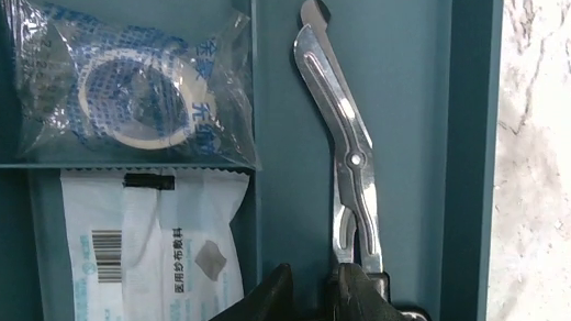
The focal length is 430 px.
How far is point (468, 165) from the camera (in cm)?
15.9
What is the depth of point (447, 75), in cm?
16.9
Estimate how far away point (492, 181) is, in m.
0.15
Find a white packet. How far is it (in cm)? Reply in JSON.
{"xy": [155, 268], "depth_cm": 14.4}
